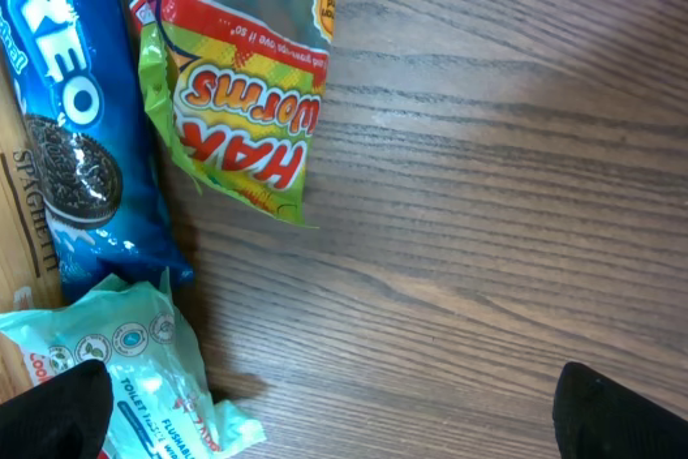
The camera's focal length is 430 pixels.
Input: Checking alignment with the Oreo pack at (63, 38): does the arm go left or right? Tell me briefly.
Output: Left, judging by the image.
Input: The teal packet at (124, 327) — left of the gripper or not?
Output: Yep
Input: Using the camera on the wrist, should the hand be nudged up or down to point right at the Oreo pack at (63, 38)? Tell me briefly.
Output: Should be up.
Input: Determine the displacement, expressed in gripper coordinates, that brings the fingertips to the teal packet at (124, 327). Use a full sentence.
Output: It's 8.5 cm left, 4.1 cm down and 7.1 cm forward in the gripper's frame.
